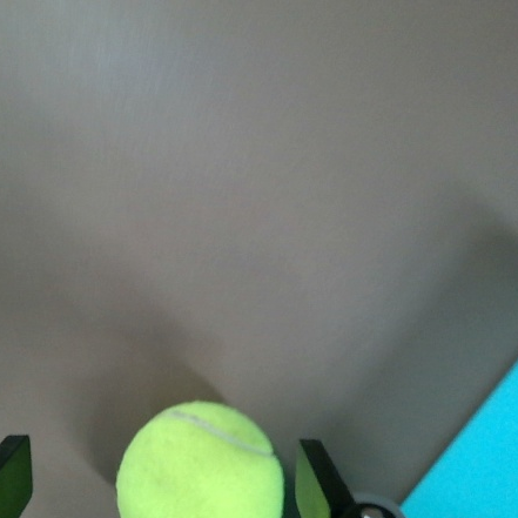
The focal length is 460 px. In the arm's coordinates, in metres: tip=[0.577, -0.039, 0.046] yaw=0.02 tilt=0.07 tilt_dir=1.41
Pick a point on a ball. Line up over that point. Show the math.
Ball: at (201, 482)
Spot straight below the gripper: (167, 449)
Gap right in the image ≈ 0.012 m
Gap up in the image ≈ -0.006 m
Image right, in the arm's axes = (cos(yaw), sin(yaw)) = (cos(0.02), sin(0.02)) = (1.000, 0.020)
Image up, in the arm's axes = (-sin(yaw), cos(yaw)) = (-0.020, 1.000)
Move = gap right * image right + gap up * image up = 0.012 * (1.000, 0.020) + (-0.006) * (-0.020, 1.000) = (0.012, -0.006) m
New position = tip + move = (0.577, -0.039) + (0.012, -0.006) = (0.589, -0.045) m
Distance to move = sqrt(0.012^2 + (-0.006)^2) = 0.013 m
Lined up before the move (within 0.02 m)? 0.013 < 0.02, so yes
